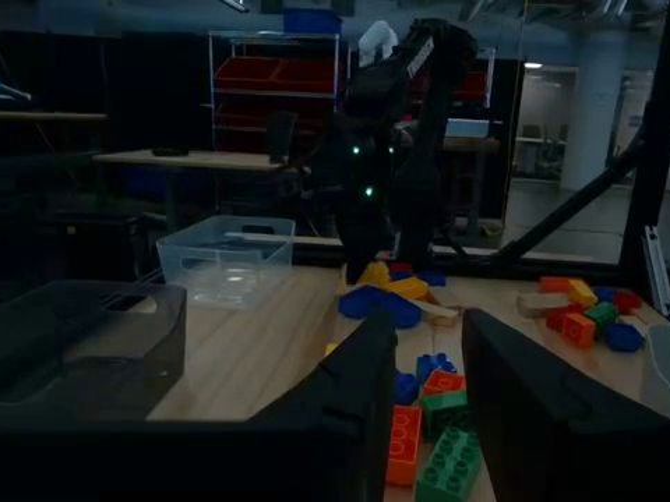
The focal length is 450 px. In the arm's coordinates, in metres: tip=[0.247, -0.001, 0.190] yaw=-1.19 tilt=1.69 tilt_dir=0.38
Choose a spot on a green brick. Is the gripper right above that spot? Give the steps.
Green brick: pixel (450, 473)
Spot straight below the gripper: below the picture
Gap right in the picture ≈ 0.040 m
Gap up in the picture ≈ 0.166 m
Picture right, in the arm's axes = (cos(yaw), sin(yaw)) = (cos(-1.19), sin(-1.19)) = (0.372, -0.928)
Picture up, in the arm's axes = (-sin(yaw), cos(yaw)) = (0.928, 0.372)
Move = gap right * picture right + gap up * picture up = 0.040 * (0.372, -0.928) + 0.166 * (0.928, 0.372) = (0.169, 0.025) m
Goal = tip + move = (0.247, -0.001) + (0.169, 0.025) = (0.416, 0.024) m
Distance to move = sqrt(0.169^2 + 0.025^2) = 0.171 m
Lined up (within 0.02 m)? 0.171 >= 0.02, so no
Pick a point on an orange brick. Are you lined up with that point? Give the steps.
Orange brick: pixel (406, 413)
Spot straight below the gripper: below the picture
Gap right in the picture ≈ 0.011 m
Gap up in the picture ≈ 0.226 m
Picture right, in the arm's axes = (cos(yaw), sin(yaw)) = (cos(-1.19), sin(-1.19)) = (0.372, -0.928)
Picture up, in the arm's axes = (-sin(yaw), cos(yaw)) = (0.928, 0.372)
Move = gap right * picture right + gap up * picture up = 0.011 * (0.372, -0.928) + 0.226 * (0.928, 0.372) = (0.214, 0.074) m
Goal = tip + move = (0.247, -0.001) + (0.214, 0.074) = (0.461, 0.073) m
Distance to move = sqrt(0.214^2 + 0.074^2) = 0.226 m
Lined up (within 0.02 m)? 0.226 >= 0.02, so no
